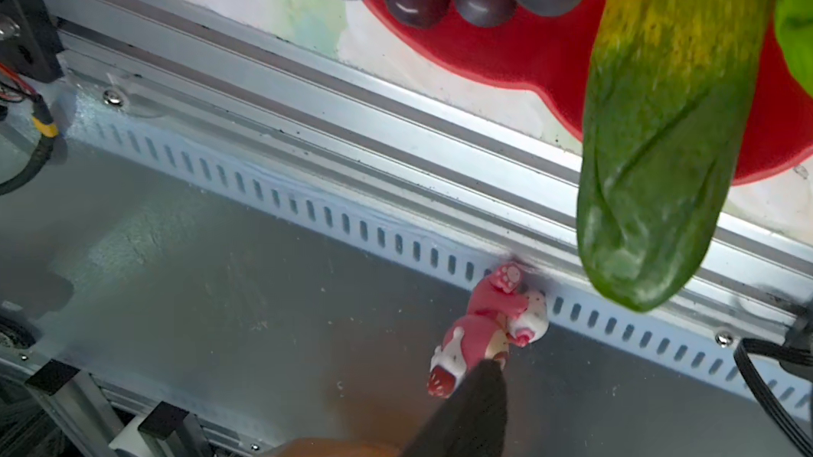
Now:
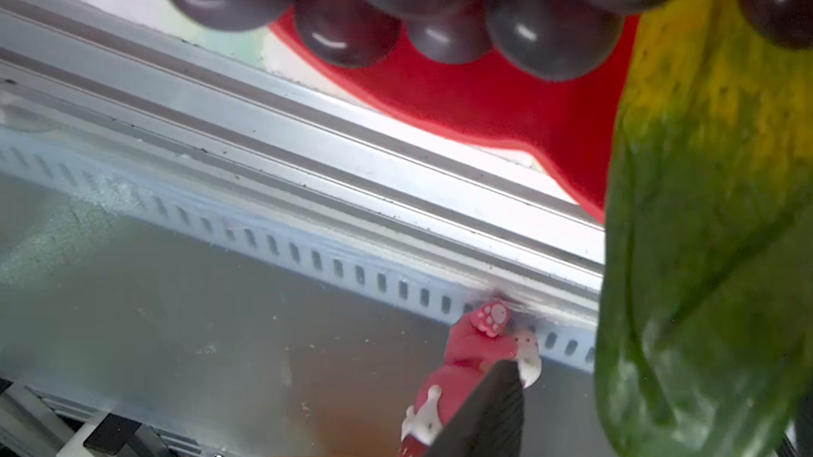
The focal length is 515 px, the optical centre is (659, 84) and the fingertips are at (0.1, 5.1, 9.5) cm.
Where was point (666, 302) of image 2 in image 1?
[618, 160]
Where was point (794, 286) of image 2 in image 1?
[697, 145]
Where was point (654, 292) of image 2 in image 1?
[610, 155]
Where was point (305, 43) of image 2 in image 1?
[389, 12]
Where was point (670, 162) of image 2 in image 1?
[620, 73]
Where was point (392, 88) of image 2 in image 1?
[443, 45]
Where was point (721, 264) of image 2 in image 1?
[651, 133]
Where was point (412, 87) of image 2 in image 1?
[457, 46]
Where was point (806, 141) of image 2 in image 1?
[703, 54]
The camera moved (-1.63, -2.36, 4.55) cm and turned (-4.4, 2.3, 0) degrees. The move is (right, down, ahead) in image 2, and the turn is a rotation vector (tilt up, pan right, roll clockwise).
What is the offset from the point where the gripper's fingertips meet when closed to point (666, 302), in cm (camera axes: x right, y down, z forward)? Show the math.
Same point in image 1: (618, 160)
Lens distortion: small
Without the rotation = (618, 160) rotated by (4.4, -2.3, 0) degrees = (598, 120)
Shift in y = 120 - 302 = -182 px
Pixels from centre = 120 - 84 = 36 px
Depth = (focal length · move down - pixels from centre · move ahead) / shift = (515 · (-2.36) - 36 · 4.55) / (-182) = (-1215.4 - 163.8) / (-182) = -1379.2 / (-182) = 7.6 cm
Right of the camera ≈ 0.1 cm
Down from the camera ≈ 3.0 cm
From the fingertips = (right, down, depth) - fingertips = (0.1, 3.0, 7.6) - (0.1, 5.1, 9.5) = (0.0, -2.1, -1.9) cm
Would the fingertips close on that exact spot? no
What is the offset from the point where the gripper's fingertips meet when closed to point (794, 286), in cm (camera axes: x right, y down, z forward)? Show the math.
Same point in image 1: (697, 145)
Lens distortion: small
Without the rotation = (697, 145) rotated by (4.4, -2.3, 0) degrees = (676, 105)
Shift in y = 105 - 286 = -181 px
Pixels from centre = 105 - 84 = 21 px
Depth = (focal length · move down - pixels from centre · move ahead) / shift = (515 · (-2.36) - 21 · 4.55) / (-181) = (-1215.4 - 95.55) / (-181) = -1310.95 / (-181) = 7.2 cm
Right of the camera ≈ 1.9 cm
Down from the camera ≈ 2.7 cm
From the fingertips = (right, down, depth) - fingertips = (1.9, 2.7, 7.2) - (0.1, 5.1, 9.5) = (1.8, -2.4, -2.3) cm
Would the fingertips close on that exact spot? no
